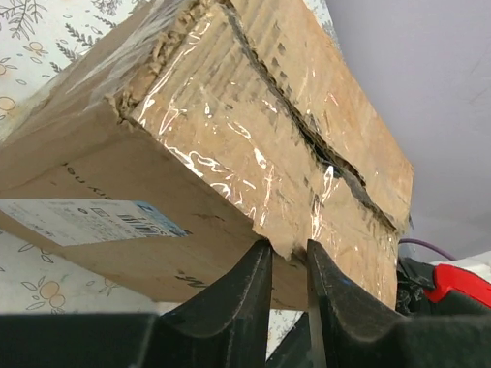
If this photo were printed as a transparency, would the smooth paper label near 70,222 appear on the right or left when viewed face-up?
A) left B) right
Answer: A
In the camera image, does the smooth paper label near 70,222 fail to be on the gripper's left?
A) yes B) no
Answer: B
